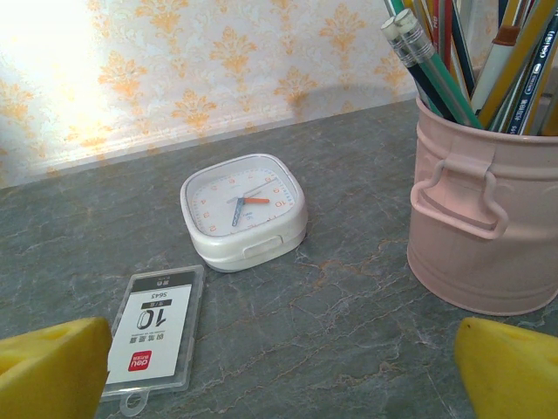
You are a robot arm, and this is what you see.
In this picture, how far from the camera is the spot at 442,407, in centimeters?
16.4 centimeters.

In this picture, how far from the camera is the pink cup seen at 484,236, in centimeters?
16.4 centimeters.

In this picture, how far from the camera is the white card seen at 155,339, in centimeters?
20.8 centimeters.

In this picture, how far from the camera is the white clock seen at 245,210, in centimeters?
26.0 centimeters.

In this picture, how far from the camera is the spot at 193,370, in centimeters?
19.9 centimeters.

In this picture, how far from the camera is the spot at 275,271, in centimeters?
25.2 centimeters.

